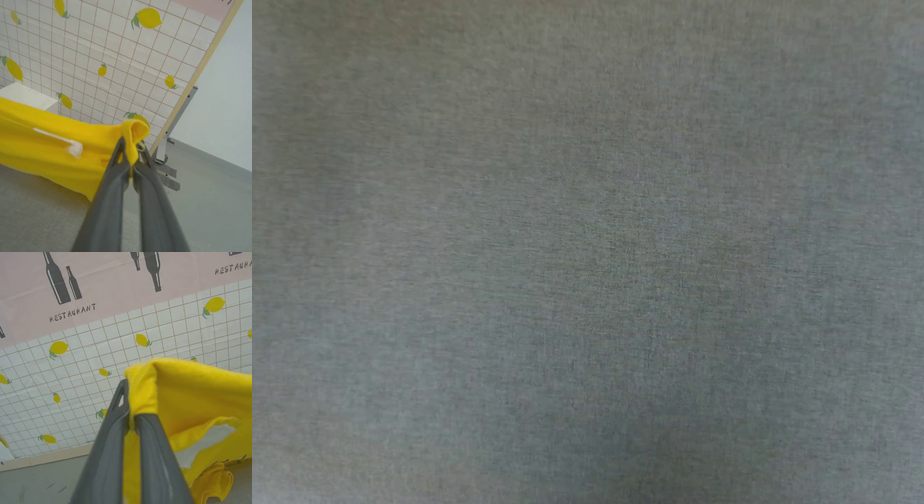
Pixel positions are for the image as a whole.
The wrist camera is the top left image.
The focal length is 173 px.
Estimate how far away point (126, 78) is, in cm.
59.3
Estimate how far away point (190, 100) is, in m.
0.73
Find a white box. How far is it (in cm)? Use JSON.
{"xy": [25, 98], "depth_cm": 69.9}
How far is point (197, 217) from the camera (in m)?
0.66
